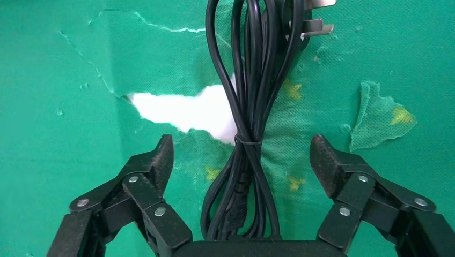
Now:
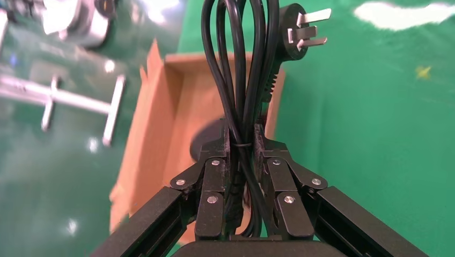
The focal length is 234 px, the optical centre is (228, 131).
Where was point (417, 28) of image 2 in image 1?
out of view
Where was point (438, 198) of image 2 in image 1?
out of view
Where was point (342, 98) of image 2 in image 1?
out of view
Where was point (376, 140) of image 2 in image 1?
out of view
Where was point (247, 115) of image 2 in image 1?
moved
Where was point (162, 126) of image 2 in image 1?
out of view
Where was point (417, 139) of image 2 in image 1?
out of view
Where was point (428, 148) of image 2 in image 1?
out of view
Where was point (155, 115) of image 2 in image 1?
out of view
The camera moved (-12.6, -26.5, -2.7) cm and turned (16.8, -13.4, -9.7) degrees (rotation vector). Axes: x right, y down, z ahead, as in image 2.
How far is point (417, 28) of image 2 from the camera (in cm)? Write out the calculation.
Same point in image 1: out of view, so can't triangulate
Depth by eye: about 25.9 cm
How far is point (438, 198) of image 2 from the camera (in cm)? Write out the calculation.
Same point in image 1: out of view, so can't triangulate
Depth by eye: about 22.9 cm
